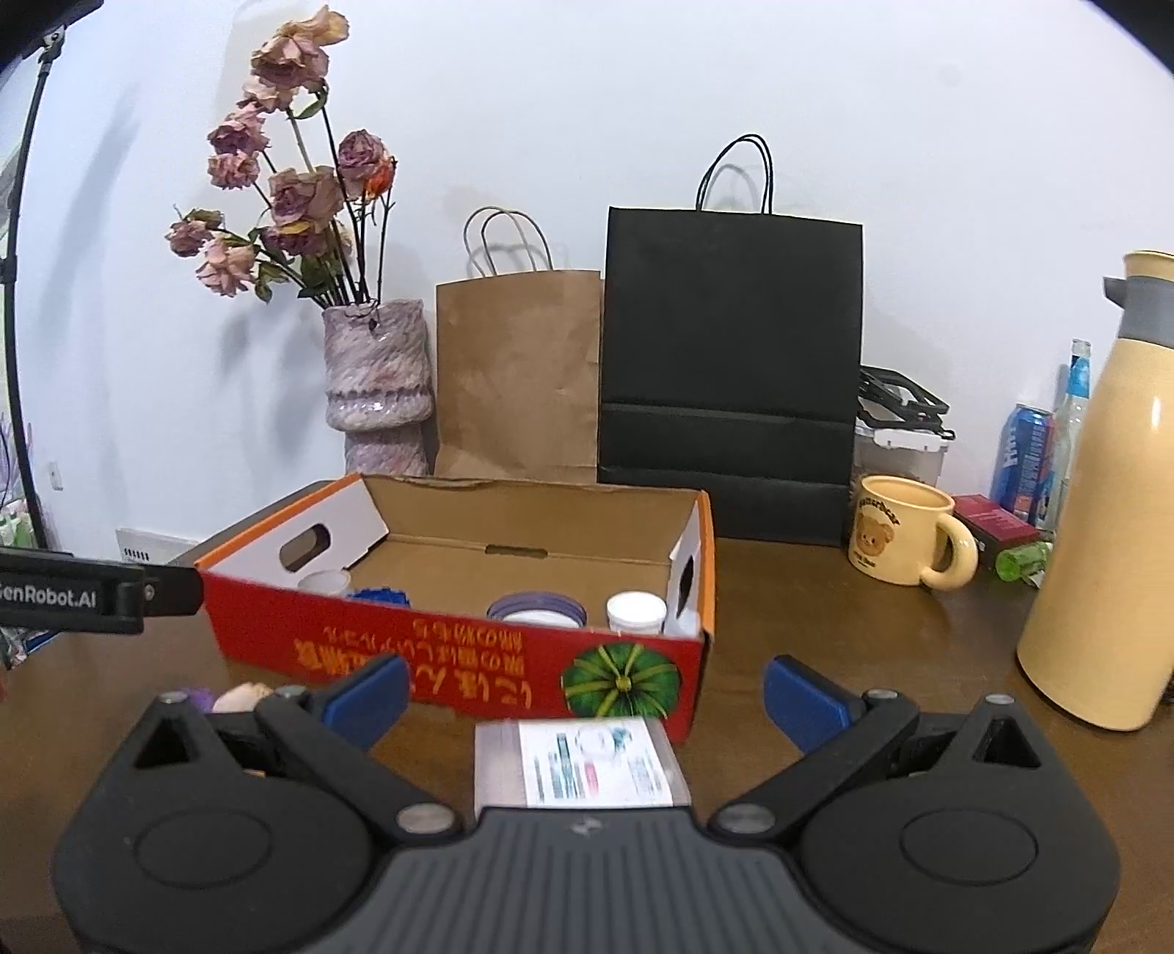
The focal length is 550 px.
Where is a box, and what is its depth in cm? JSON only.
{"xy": [458, 544], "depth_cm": 50.6}
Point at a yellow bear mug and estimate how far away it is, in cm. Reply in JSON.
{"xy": [902, 528], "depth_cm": 42.2}
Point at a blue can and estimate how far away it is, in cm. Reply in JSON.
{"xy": [1021, 468], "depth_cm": 50.4}
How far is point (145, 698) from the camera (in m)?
0.265
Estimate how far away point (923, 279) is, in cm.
50.4
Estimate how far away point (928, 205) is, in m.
0.467
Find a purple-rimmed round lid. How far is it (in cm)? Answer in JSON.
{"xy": [552, 607], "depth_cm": 38.5}
